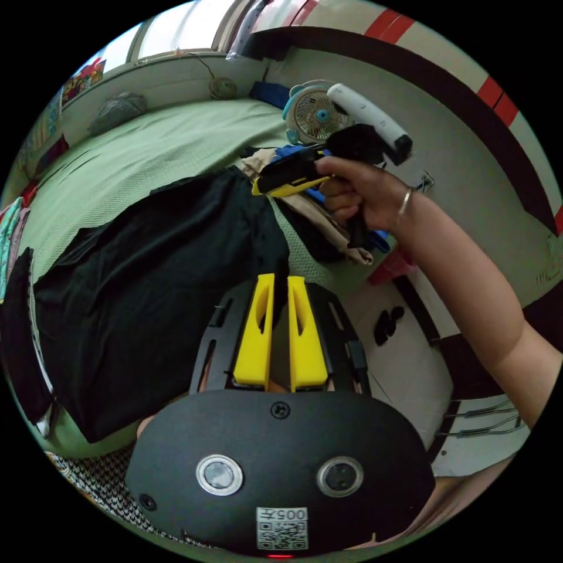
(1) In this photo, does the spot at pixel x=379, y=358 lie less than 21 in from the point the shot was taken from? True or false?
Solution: False
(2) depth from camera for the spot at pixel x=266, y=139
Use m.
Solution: ~0.588 m
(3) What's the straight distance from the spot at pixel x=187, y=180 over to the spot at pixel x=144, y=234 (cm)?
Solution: ~19.5 cm
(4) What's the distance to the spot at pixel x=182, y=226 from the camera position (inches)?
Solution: ~13.3 in
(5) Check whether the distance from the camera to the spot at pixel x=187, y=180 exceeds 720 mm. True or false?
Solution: False
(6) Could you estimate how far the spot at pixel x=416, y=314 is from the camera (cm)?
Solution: ~147.4 cm
